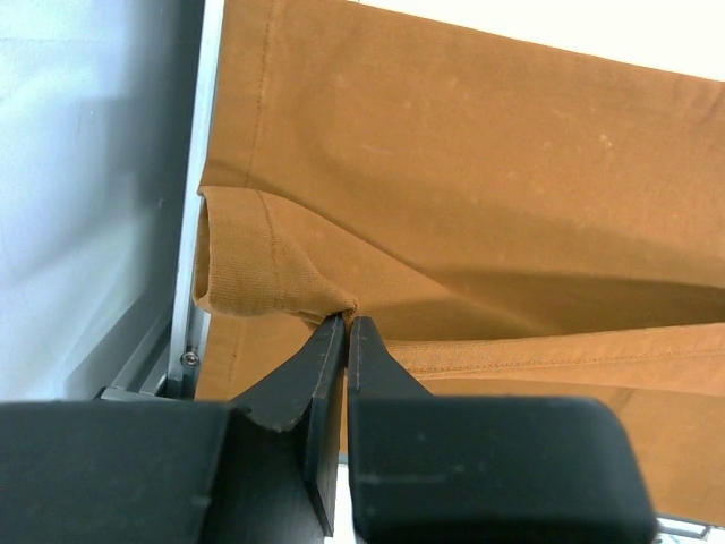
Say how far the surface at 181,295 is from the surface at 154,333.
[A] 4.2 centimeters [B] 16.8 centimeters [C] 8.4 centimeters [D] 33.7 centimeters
[C]
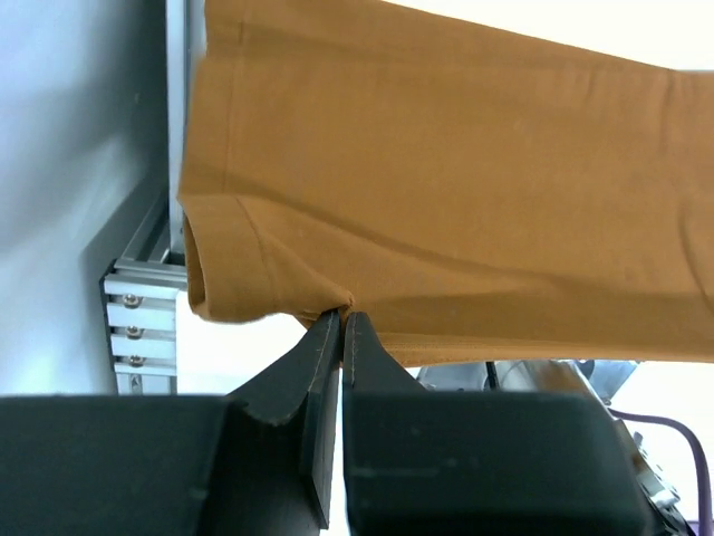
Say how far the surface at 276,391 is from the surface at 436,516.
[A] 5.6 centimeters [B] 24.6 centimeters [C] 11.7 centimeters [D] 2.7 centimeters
[A]
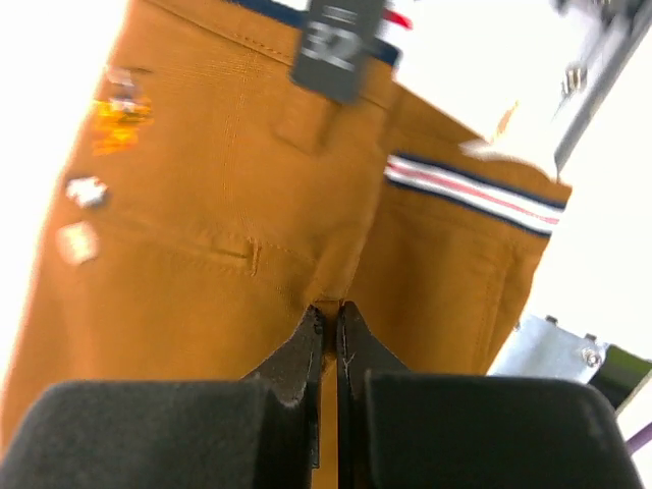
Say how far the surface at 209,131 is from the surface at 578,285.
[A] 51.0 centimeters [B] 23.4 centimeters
[B]
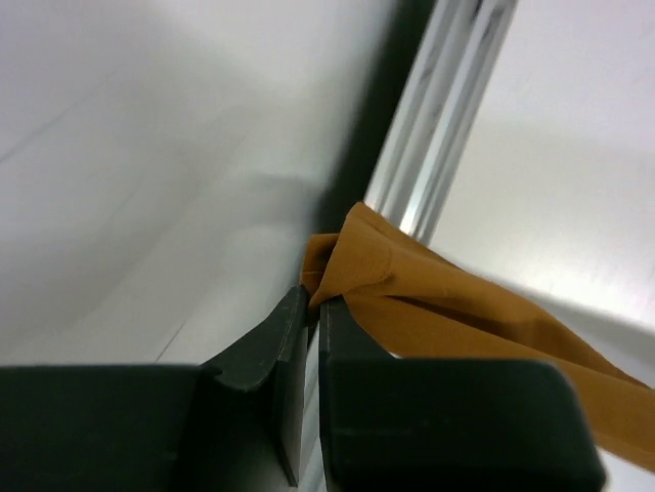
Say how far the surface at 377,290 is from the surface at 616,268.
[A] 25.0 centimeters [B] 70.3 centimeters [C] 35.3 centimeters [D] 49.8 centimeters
[A]
